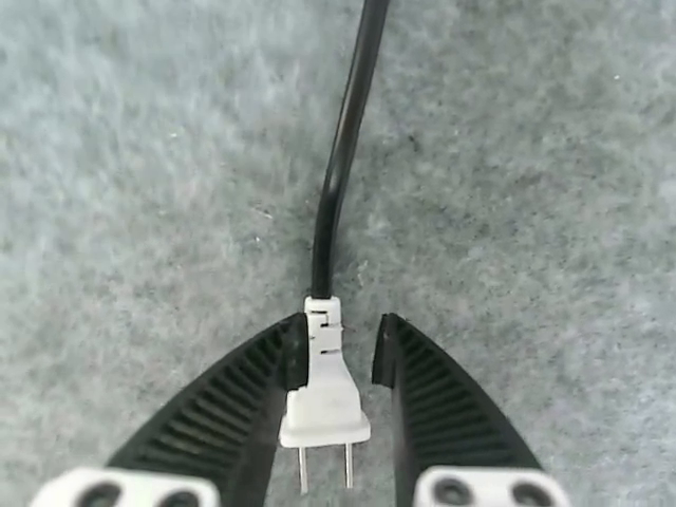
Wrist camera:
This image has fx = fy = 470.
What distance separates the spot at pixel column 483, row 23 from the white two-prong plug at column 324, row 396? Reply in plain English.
About 4.0 inches.

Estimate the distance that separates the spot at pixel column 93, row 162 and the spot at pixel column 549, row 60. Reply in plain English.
Roughly 4.6 inches in a straight line.

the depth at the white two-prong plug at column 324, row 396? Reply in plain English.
That's 4.9 inches.

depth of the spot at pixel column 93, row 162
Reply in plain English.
Looks like 4.7 inches.

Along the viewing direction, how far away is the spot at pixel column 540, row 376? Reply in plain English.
It's roughly 5.5 inches from the lens.

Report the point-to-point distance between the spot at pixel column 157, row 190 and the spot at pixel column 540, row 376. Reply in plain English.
It comes to 4.6 inches.

